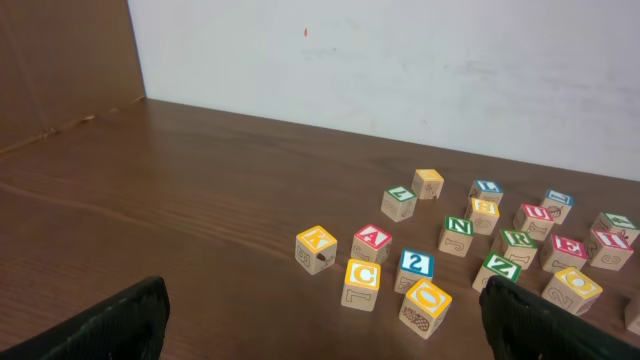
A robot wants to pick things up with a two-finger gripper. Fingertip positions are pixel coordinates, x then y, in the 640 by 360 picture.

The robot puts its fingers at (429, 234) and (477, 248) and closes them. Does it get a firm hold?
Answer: Yes

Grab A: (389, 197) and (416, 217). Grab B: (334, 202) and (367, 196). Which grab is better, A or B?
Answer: A

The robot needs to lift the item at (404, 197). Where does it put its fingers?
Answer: [[376, 195], [422, 223]]

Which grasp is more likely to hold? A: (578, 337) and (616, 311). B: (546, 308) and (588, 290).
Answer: B

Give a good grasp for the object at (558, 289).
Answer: [[535, 274], [601, 329]]

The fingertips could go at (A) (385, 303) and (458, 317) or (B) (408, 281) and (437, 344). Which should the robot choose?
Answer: A

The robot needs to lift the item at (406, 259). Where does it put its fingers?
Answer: [[394, 262], [444, 340]]

